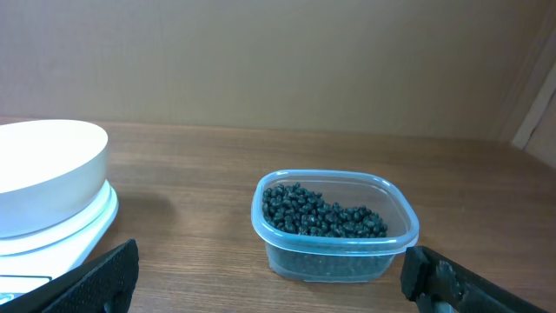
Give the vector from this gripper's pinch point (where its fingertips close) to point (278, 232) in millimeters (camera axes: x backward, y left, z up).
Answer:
(-151, -3, -32)

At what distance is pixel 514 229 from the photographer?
376mm

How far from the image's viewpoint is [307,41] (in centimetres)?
54.7

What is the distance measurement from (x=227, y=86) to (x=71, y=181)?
14.81 inches

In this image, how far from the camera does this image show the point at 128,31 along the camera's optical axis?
1.766ft

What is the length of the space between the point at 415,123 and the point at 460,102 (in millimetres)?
99

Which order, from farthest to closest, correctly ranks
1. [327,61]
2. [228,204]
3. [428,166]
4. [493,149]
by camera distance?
[493,149]
[327,61]
[428,166]
[228,204]

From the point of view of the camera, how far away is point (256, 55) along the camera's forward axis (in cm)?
55.9

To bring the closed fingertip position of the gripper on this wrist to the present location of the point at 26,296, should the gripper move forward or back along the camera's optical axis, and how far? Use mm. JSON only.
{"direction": "back", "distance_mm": 34}

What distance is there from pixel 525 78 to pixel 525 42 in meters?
0.076

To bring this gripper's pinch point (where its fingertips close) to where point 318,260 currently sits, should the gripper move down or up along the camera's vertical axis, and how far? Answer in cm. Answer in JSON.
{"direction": "down", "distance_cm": 6.1}

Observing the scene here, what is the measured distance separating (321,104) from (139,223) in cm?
42.2

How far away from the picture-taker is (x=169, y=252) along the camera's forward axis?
1.025ft

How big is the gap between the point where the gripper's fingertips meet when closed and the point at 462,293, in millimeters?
53

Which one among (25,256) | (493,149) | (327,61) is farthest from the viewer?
(493,149)

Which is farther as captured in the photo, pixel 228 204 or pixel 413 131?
pixel 413 131

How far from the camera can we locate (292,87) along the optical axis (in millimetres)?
590

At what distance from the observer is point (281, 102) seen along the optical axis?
0.605 meters

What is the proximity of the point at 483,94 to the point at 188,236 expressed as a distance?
0.649 metres

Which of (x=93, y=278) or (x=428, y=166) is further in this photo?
(x=428, y=166)

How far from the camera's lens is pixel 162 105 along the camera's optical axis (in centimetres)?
60.8

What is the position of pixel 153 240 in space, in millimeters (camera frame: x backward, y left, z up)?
(-326, 142, -98)

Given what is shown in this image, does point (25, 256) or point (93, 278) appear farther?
point (25, 256)

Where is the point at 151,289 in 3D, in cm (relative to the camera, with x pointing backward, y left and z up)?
(-27.2, 12.0, -13.0)

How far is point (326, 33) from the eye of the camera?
54.1 centimetres

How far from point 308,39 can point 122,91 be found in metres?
0.401

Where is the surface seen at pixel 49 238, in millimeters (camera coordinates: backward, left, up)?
(-276, 224, -82)
